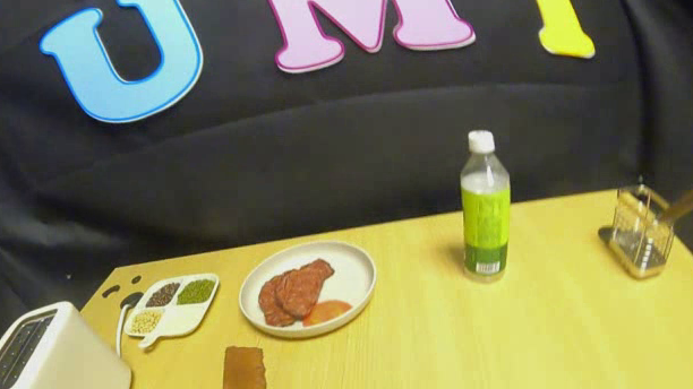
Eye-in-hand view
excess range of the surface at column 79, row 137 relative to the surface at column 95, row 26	4.2 in.
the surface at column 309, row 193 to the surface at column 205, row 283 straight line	10.4 in.
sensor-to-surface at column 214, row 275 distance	23.3 in.
